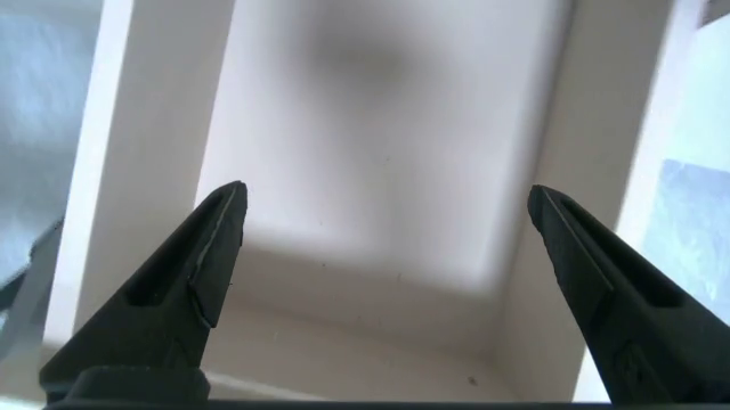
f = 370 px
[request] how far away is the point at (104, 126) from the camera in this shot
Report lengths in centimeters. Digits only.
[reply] 22.8
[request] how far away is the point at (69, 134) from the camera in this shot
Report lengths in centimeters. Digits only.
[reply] 70.8
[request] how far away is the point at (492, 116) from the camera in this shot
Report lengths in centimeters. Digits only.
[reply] 36.2
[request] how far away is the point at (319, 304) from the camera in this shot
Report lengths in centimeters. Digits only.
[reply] 37.8
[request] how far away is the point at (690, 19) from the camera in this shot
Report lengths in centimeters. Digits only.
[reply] 21.5
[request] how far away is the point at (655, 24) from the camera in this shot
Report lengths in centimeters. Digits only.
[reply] 22.8
